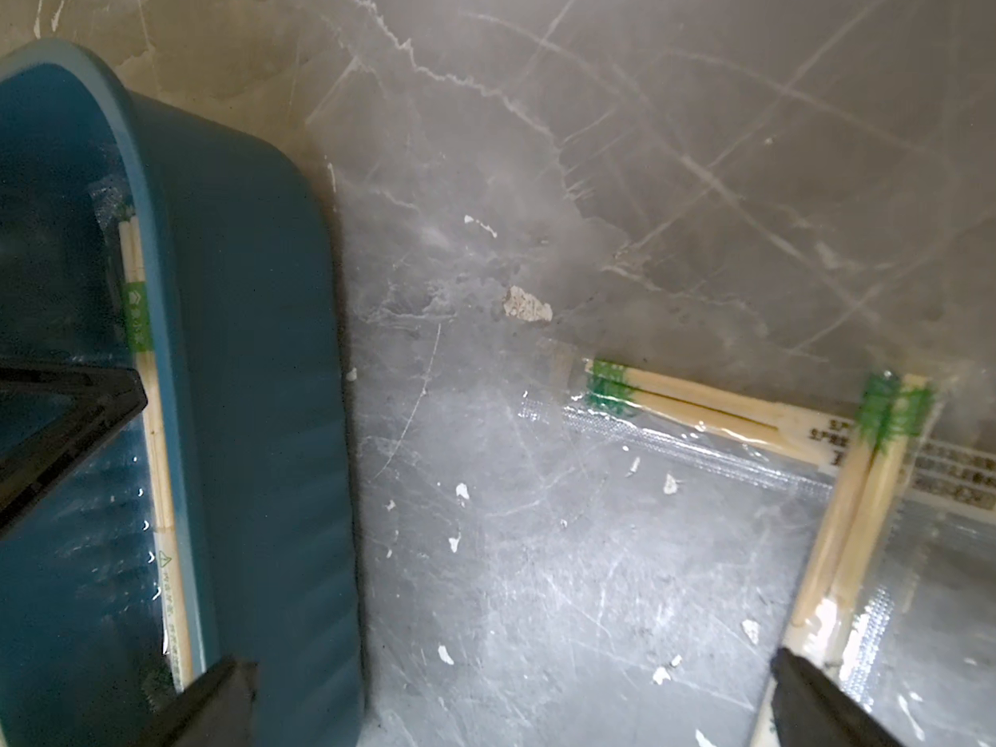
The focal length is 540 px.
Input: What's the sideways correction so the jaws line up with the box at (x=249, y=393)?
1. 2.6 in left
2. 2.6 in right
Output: 1
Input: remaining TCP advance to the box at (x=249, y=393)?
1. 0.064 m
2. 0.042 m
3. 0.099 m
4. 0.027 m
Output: 1
